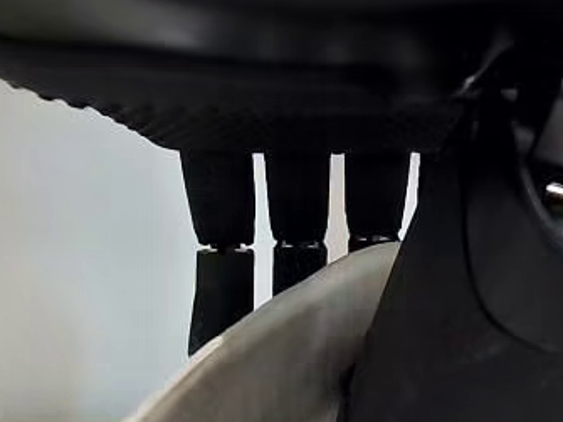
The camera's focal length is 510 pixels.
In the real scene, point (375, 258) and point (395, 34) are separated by 4.0 cm, point to point.
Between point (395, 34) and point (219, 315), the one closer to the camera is point (395, 34).
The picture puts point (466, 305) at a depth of 5.4 cm.
